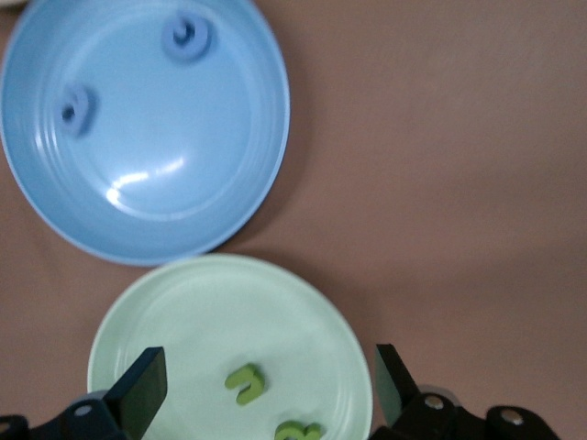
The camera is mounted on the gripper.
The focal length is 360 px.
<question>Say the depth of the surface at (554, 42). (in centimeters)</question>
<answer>Approximately 21.5 cm.</answer>
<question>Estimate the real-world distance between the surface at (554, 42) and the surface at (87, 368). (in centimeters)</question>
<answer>Somewhere around 39.1 cm.</answer>
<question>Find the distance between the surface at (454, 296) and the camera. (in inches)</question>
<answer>9.3 in or so.</answer>
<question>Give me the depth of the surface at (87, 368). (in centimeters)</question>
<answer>Around 26.9 cm.</answer>
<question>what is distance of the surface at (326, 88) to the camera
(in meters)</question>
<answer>That's 0.231 m.</answer>
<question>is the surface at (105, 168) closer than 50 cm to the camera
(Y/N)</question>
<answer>Y</answer>
